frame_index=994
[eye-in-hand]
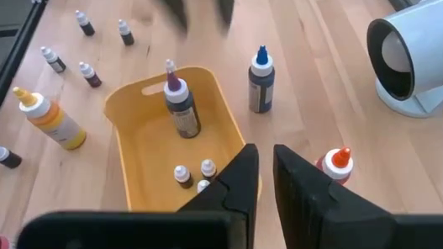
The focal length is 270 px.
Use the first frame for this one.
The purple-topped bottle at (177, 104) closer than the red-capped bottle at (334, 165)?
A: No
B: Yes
A
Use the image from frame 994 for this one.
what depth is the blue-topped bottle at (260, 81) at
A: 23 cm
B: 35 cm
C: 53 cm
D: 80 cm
B
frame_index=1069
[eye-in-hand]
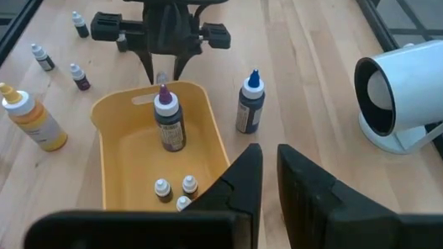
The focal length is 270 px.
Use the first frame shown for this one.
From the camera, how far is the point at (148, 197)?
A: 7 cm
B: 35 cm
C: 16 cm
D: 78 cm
B
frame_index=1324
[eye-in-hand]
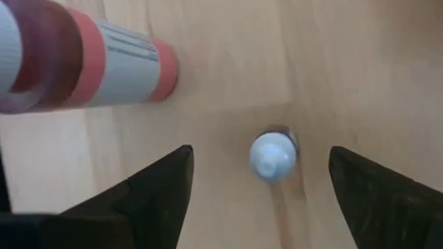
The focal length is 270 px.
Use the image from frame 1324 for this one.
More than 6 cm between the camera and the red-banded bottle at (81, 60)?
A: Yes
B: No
A
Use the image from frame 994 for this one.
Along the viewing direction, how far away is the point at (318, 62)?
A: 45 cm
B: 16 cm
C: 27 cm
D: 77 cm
A
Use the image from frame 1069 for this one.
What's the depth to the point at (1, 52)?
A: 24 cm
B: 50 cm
B
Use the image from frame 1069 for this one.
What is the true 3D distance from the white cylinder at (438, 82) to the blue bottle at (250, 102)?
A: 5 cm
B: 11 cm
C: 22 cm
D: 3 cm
C
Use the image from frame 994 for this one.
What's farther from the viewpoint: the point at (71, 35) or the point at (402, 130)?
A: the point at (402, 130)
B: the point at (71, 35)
B
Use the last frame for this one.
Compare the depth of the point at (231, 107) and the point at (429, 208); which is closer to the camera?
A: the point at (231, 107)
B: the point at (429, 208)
B
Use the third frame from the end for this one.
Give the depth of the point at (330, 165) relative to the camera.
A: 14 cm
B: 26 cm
B
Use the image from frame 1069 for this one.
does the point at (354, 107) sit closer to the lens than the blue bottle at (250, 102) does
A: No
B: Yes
A
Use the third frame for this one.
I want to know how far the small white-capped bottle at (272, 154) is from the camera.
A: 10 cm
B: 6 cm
A
